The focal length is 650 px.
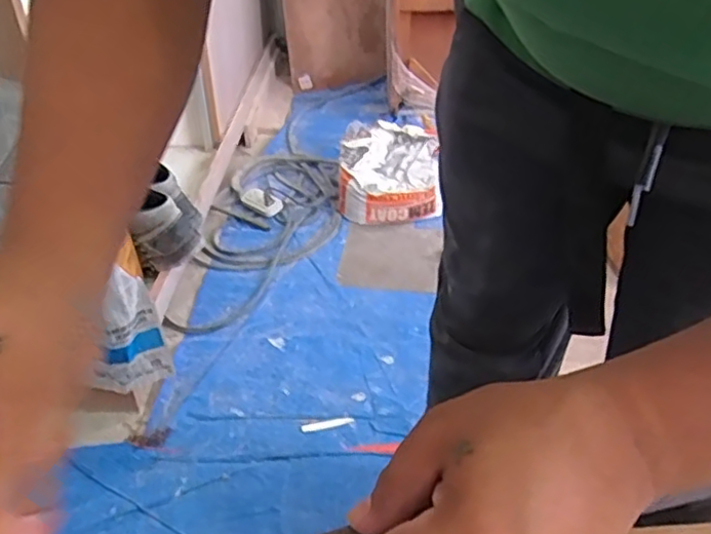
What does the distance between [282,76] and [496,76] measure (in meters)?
1.766

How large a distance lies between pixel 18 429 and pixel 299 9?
2169 millimetres

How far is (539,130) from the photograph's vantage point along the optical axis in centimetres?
53.4

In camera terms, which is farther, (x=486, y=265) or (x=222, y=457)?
(x=222, y=457)

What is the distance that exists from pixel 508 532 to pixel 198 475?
3.027 ft

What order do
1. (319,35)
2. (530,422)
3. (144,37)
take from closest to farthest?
(530,422) → (144,37) → (319,35)

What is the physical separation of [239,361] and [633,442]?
1.067 meters

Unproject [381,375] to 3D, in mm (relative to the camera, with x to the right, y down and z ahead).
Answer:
(49, 207, 1239)

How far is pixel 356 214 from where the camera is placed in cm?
165.6

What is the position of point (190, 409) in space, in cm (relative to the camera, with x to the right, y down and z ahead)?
(-29.5, 25.3, 115.9)

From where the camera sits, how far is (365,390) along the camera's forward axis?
1.207 m

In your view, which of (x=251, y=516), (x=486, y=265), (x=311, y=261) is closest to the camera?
(x=486, y=265)

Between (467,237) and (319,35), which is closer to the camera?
(467,237)

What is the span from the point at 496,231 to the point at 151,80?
37.8 cm

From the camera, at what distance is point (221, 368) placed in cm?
122.8

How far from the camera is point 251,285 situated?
1.452 metres

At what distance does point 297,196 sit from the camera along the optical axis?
5.661 feet

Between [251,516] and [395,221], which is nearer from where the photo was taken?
[251,516]

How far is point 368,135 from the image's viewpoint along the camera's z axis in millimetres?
1689

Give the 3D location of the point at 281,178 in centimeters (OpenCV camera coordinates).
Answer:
(-20.6, -24.7, 180.9)

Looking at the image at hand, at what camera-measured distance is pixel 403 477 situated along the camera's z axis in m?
0.275

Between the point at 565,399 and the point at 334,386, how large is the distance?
988 mm

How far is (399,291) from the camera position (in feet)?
4.674
